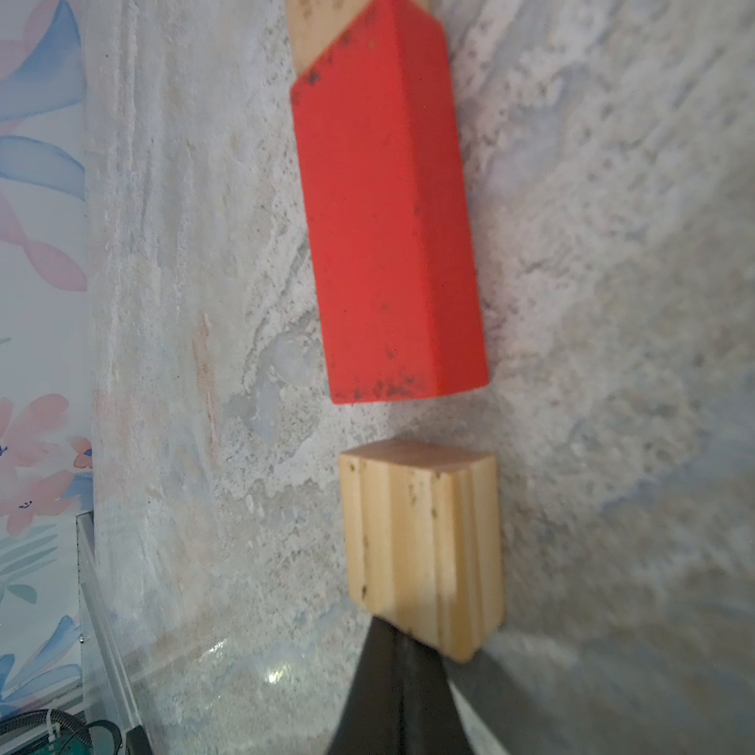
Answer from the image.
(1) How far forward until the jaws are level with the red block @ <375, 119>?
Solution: 18 millimeters
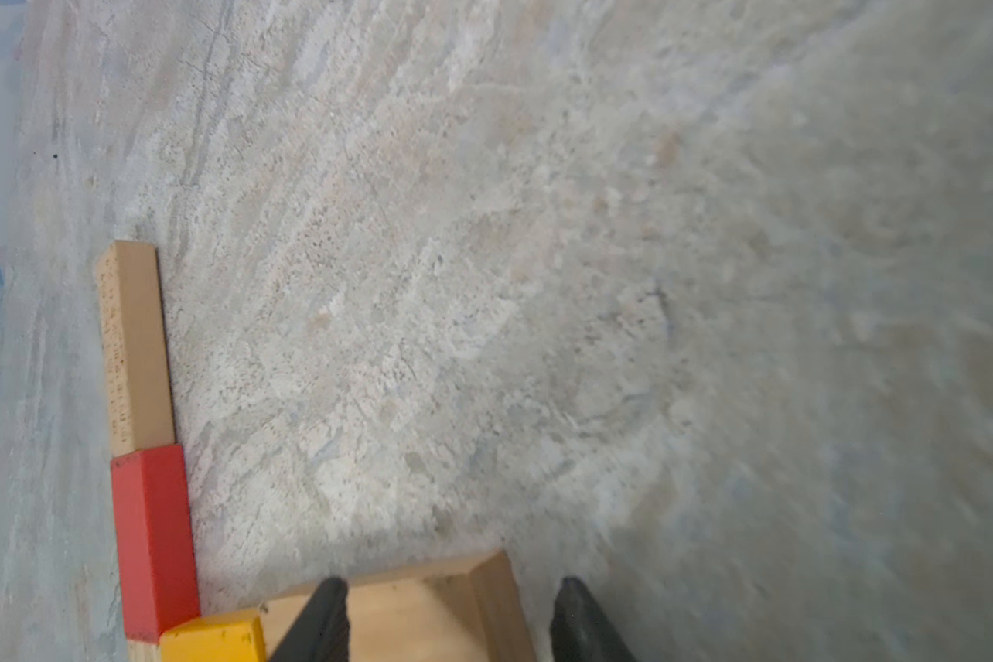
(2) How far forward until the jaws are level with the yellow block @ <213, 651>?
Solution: 29 millimeters
